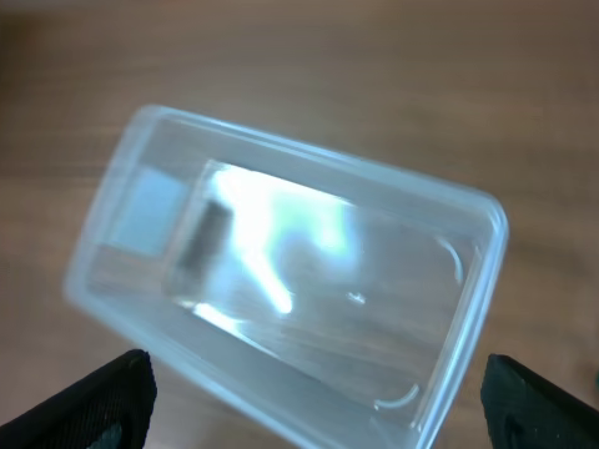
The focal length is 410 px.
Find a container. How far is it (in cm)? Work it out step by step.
Pixel: (288, 262)
Edges: (244, 412), (318, 147)
Span in pixels = sqrt((318 - 244)^2 + (412 - 147)^2) = 275 px
Physical span: about 25.8 cm
Distance = focal length * physical span / span in pixels = 410 * 25.8 / 275 = 38.5 cm
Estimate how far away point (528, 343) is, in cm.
30.3
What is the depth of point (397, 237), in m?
0.355
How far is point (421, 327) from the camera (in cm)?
33.1
